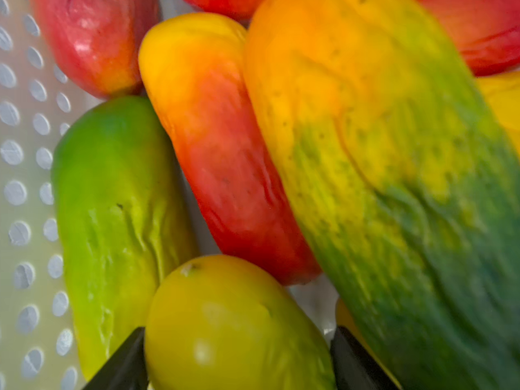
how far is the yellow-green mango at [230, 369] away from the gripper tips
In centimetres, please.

2.9 cm.

